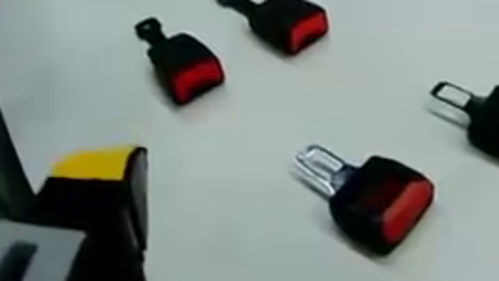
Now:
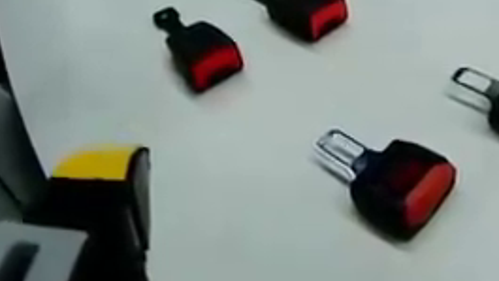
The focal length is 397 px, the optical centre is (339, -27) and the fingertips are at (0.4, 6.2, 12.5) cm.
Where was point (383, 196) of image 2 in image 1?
[362, 212]
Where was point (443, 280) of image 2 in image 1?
out of view
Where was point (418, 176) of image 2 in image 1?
[396, 193]
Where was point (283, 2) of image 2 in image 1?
[264, 14]
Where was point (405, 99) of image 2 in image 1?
[384, 113]
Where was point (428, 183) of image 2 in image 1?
[405, 200]
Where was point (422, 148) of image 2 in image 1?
[400, 164]
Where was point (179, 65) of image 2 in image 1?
[161, 76]
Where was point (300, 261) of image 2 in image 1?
[280, 274]
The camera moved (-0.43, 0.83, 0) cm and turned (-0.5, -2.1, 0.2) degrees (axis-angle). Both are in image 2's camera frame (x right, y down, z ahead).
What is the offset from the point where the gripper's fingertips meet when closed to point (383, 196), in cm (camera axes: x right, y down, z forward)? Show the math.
Match in image 1: (362, 212)
Lens distortion: too large to triangulate
Depth ≈ 19.0 cm
Right of the camera ≈ 2.4 cm
Down from the camera ≈ 12.0 cm
From the fingertips = (right, down, depth) - fingertips = (2.4, 12.0, 19.0) - (0.4, 6.2, 12.5) = (2.0, 5.8, 6.5) cm
If I closed now, would that point be between the fingertips? no
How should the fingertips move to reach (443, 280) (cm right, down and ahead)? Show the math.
Match in image 1: out of view, so can't triangulate
Depth ≈ 15.8 cm
Right of the camera ≈ 5.5 cm
Down from the camera ≈ 16.1 cm
From the fingertips = (right, down, depth) - fingertips = (5.5, 16.1, 15.8) - (0.4, 6.2, 12.5) = (5.1, 9.9, 3.3) cm
If I closed now, would that point be between the fingertips? no
